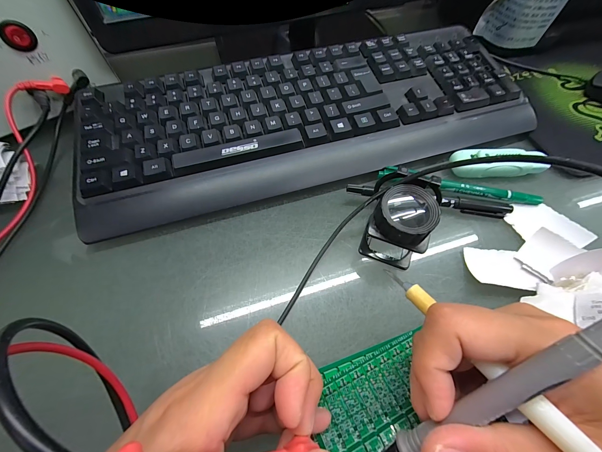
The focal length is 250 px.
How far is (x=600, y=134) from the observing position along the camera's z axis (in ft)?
0.90

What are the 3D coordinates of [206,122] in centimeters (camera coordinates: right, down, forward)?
(-8.7, -9.4, 23.1)

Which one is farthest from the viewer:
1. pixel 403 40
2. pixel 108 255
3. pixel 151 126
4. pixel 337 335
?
pixel 403 40

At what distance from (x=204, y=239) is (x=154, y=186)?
6.1 cm

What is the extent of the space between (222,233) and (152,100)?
0.482 feet

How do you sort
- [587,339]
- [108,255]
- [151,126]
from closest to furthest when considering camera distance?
[587,339] < [108,255] < [151,126]

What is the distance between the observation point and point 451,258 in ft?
0.68

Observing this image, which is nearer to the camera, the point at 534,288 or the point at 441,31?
the point at 534,288

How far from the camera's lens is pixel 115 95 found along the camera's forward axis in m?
0.24

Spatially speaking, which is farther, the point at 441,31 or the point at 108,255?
the point at 441,31

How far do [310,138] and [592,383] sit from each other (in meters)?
0.22

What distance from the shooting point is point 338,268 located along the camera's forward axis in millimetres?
202

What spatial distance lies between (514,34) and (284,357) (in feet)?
1.47

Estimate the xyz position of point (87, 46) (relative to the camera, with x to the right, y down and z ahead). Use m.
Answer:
(-0.210, -0.176, 0.250)

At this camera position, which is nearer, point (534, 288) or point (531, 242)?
point (534, 288)

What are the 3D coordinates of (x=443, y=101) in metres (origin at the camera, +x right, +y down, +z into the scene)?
(0.142, -0.123, 0.252)

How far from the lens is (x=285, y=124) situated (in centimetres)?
23.3

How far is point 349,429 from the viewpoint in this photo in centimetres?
14.5

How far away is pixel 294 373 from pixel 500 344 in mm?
83

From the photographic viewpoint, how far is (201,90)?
0.25 meters

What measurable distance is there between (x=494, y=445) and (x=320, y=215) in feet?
0.55

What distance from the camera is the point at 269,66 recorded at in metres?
0.26

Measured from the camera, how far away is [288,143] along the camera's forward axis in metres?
0.23
